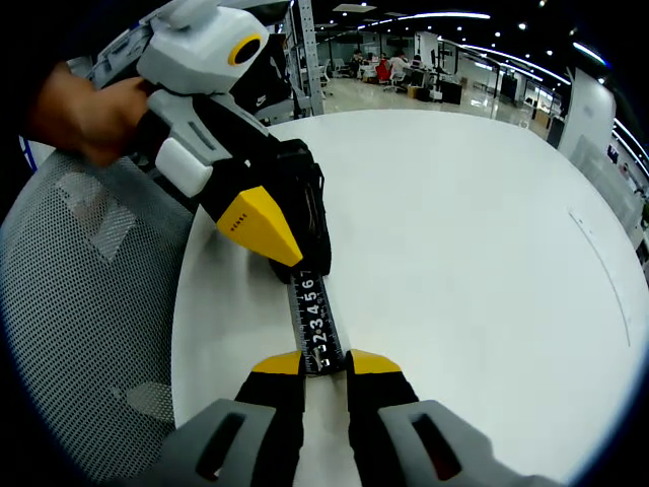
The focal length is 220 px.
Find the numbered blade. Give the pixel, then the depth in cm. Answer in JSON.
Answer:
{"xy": [313, 321], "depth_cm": 12.4}

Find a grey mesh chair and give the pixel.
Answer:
[90,285]

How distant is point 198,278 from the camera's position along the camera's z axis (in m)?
0.170

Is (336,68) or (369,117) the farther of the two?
(336,68)

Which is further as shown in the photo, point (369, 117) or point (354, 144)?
point (369, 117)

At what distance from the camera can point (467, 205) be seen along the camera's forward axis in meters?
0.197

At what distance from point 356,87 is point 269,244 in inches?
201.43

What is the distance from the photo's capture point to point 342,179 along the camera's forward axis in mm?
240

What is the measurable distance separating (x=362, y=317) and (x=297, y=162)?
0.106m

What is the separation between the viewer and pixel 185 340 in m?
0.132

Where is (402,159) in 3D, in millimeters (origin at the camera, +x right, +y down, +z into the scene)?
(102, -125, 261)

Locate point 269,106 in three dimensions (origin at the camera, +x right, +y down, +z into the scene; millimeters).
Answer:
(-248, -623, 745)

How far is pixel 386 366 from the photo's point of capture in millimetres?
86

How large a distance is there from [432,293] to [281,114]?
936mm

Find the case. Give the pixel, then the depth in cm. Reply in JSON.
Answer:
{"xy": [305, 197], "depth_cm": 12.5}

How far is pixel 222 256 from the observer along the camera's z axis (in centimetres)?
18.3

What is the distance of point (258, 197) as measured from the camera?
0.105 metres

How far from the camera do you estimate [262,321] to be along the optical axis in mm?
141

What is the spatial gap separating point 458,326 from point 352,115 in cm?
45.9

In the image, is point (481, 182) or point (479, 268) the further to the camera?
point (481, 182)
